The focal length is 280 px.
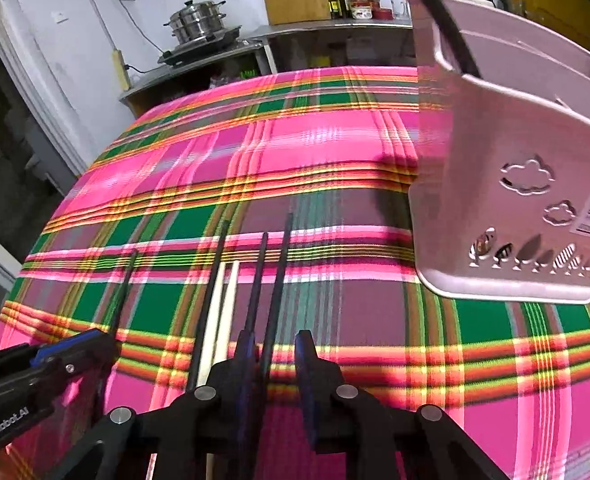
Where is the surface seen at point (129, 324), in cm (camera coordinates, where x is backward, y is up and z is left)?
(-15.9, -5.6, 11.3)

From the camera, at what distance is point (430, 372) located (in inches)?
4.28

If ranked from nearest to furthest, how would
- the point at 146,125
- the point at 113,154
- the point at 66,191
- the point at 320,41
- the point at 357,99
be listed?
the point at 357,99 < the point at 113,154 < the point at 146,125 < the point at 320,41 < the point at 66,191

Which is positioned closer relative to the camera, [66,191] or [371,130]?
[371,130]

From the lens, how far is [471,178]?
0.284ft

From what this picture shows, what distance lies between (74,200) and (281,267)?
0.356m

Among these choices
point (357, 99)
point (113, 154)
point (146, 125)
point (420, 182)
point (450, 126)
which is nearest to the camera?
point (450, 126)

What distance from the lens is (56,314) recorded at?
0.180 meters

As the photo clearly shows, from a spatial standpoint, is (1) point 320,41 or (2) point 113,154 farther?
(1) point 320,41

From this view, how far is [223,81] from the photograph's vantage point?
107.9 centimetres

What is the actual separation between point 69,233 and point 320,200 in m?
0.299

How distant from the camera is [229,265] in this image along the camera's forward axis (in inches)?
6.79

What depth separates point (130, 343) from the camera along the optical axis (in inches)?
5.87

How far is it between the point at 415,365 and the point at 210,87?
4.363 feet

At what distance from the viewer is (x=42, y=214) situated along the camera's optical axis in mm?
1909

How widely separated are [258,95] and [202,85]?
106.0 cm

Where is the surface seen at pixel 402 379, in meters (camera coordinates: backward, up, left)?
(-0.110, -0.063, -0.051)

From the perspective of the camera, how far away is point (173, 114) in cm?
43.2

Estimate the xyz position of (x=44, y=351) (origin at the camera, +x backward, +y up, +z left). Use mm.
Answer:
(-104, -62, 148)

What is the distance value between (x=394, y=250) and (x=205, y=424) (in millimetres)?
135

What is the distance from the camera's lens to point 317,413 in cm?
6.8

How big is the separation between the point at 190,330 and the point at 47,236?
0.314m

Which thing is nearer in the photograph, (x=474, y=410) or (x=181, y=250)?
(x=474, y=410)
